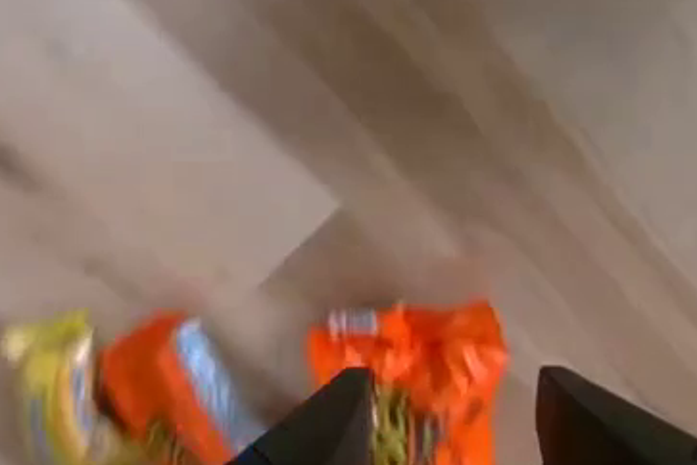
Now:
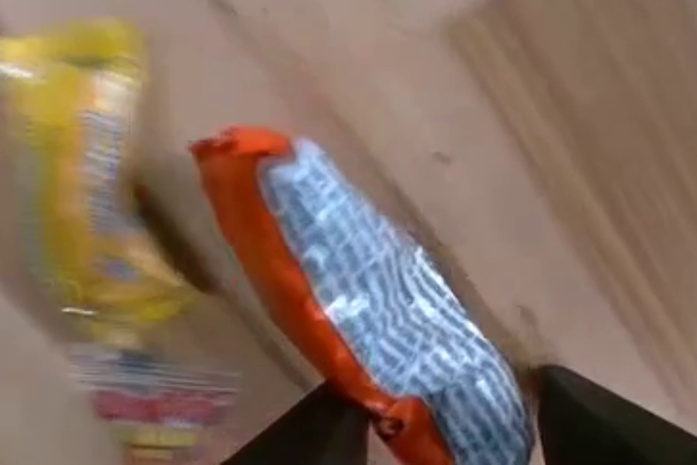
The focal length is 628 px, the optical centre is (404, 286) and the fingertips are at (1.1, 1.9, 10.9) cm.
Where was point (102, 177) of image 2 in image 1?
[79, 401]
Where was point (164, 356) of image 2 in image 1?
out of view
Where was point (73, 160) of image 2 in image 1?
[62, 397]
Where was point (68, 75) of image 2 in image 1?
[54, 353]
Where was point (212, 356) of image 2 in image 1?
out of view
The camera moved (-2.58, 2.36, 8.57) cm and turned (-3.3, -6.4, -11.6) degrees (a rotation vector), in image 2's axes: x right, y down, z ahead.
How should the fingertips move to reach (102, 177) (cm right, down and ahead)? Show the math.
Same point in image 1: (79, 401)
Lens distortion: small
With the camera's turn undone = (79, 401) rotated by (3.3, 6.4, 11.6) degrees = (153, 303)
Shift in y = 303 - 177 = 126 px
Pixels from centre = 303 - 286 = 17 px
Depth = (focal length * move down - pixels from centre * move ahead) / shift = (628 * 2.36 - 17 * 8.57) / 126 = (1482.08 - 145.69) / 126 = 1336.39 / 126 = 10.6 cm
Right of the camera = (x - centre x) * depth / focal length = (102 - 404) * 10.6 / 628 = -5.1 cm
Down from the camera = (y - centre y) * depth / focal length = (177 - 286) * 10.6 / 628 = -1.8 cm
Offset = (right, down, depth) - fingertips = (-5.1, -1.8, 10.6) - (1.1, 1.9, 10.9) = (-6.2, -3.7, -0.3) cm
Would the fingertips close on that exact spot? no
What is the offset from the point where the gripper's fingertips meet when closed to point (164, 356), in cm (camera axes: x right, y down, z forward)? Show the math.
Same point in image 1: out of view, so can't triangulate
Depth by eye ≈ 12.5 cm
Right of the camera = (x - centre x) * depth / focal length = (164 - 404) * 12.5 / 628 = -4.8 cm
Down from the camera = (y - centre y) * depth / focal length = (356 - 286) * 12.5 / 628 = 1.4 cm
Offset = (right, down, depth) - fingertips = (-4.8, 1.4, 12.5) - (1.1, 1.9, 10.9) = (-5.9, -0.5, 1.6) cm
Would the fingertips close on that exact spot? no
